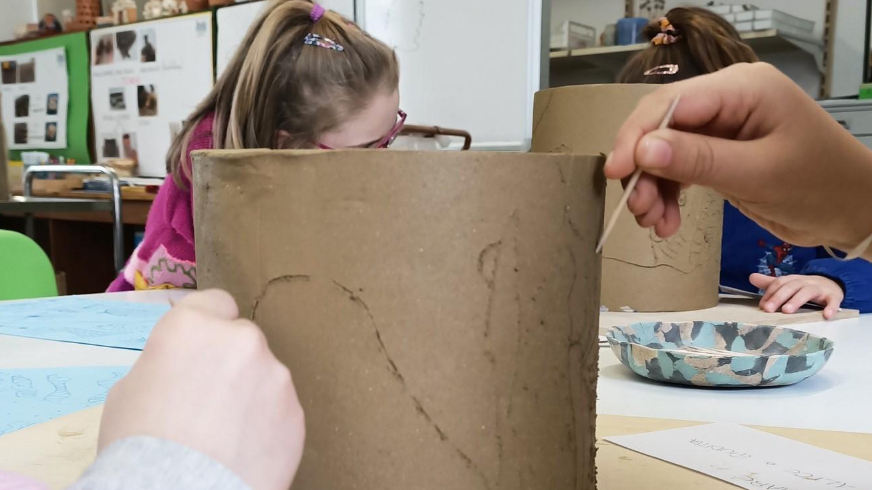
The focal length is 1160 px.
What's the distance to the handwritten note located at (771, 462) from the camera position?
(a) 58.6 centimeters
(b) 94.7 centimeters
a
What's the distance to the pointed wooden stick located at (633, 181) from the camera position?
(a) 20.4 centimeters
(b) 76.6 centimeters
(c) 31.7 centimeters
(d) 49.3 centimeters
d
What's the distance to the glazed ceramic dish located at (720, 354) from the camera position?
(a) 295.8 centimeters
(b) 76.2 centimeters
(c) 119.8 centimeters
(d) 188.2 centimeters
b
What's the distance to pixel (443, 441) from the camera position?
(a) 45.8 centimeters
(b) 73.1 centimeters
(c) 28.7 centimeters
a
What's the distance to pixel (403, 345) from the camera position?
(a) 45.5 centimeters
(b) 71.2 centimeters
a
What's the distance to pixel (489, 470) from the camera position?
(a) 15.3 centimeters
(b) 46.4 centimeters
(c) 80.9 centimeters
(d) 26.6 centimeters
b
